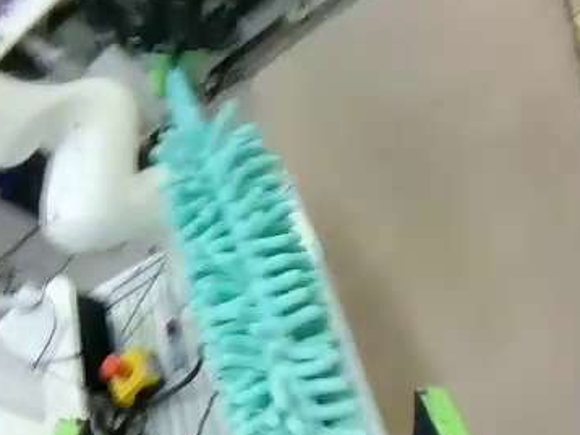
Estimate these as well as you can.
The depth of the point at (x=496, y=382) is 55.0 centimeters.
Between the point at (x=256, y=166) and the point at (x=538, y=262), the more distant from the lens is the point at (x=538, y=262).
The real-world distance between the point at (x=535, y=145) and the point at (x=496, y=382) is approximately 27.2 centimeters.
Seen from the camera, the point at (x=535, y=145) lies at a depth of 63.4 centimeters.
